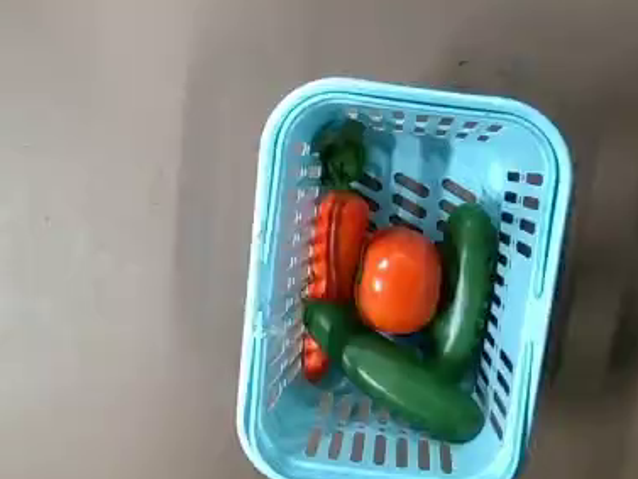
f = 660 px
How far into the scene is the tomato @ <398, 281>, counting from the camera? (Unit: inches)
19.6 inches

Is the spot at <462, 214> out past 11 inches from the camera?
yes

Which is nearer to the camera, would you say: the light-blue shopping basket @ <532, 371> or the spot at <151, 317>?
the light-blue shopping basket @ <532, 371>

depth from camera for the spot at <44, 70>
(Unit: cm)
59.2 centimeters

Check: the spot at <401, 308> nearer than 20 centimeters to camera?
no

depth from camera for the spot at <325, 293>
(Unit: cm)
54.4 centimeters

